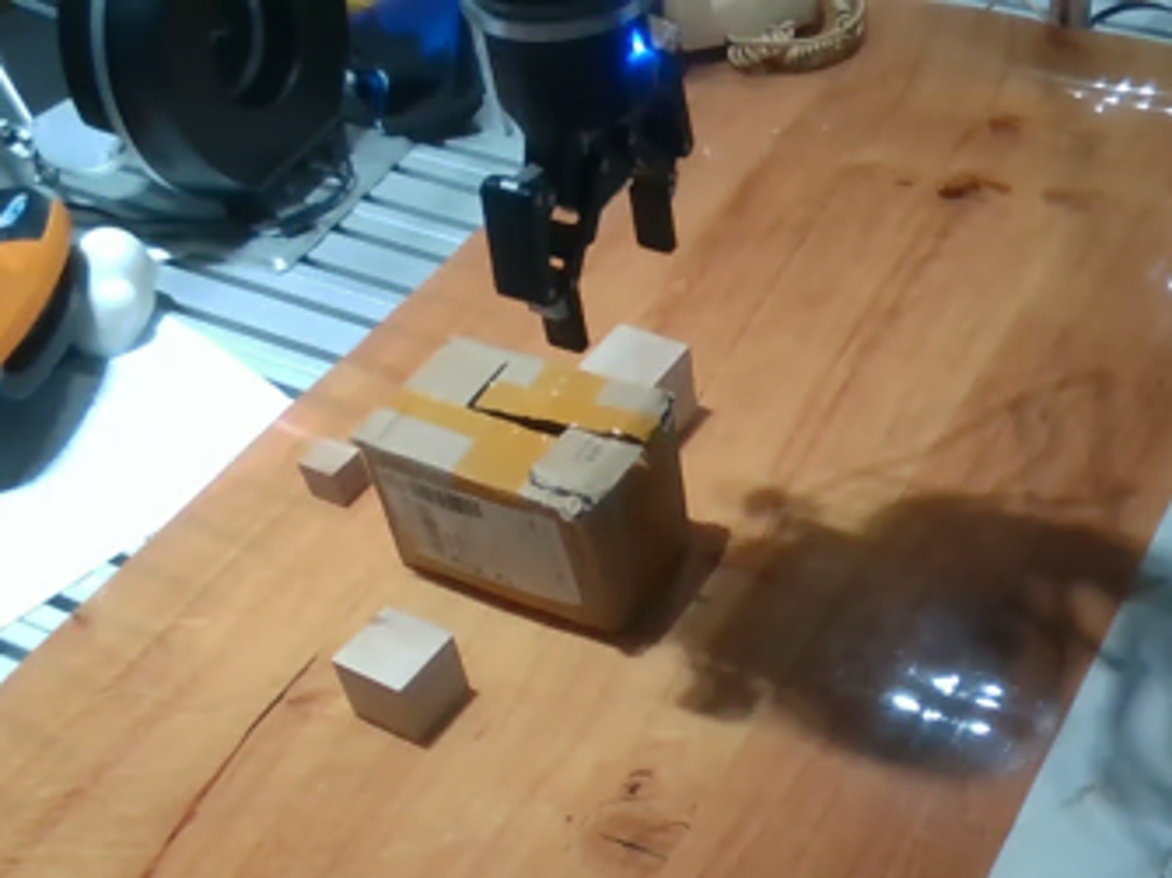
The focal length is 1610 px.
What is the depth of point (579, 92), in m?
0.712
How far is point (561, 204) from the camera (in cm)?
76.8
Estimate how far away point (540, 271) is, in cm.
74.6
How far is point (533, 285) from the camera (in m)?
0.750
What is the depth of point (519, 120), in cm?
73.2
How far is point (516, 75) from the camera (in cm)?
71.3
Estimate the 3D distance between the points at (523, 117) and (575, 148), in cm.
2.8
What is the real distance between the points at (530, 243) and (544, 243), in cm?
0.8
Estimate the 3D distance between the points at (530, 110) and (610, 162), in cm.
4.9
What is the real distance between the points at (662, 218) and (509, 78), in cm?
14.3
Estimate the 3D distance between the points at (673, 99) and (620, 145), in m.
0.051
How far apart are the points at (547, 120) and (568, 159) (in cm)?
2.2
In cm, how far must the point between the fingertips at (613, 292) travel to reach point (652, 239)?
4.3
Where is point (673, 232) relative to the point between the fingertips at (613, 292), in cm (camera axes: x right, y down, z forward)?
3.0, -3.4, 1.3
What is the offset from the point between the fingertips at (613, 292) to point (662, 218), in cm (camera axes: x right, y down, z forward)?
2.5, -4.0, 0.7
